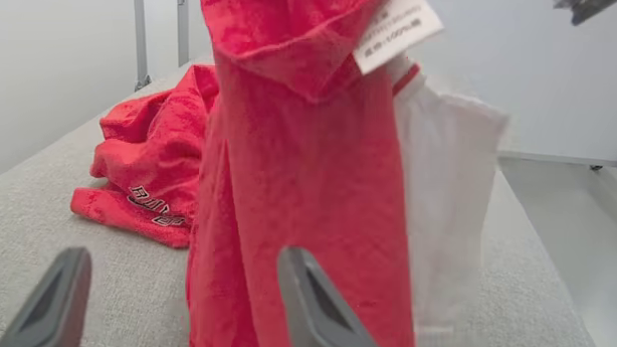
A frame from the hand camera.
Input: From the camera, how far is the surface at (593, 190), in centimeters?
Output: About 141.8 cm
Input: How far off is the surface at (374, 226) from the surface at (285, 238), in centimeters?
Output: About 3.2 cm
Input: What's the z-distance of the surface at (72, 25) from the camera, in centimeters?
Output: About 103.4 cm
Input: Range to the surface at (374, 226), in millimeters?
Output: About 183 mm
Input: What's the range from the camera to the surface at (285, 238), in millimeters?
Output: About 186 mm
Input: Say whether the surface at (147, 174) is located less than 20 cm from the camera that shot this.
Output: No
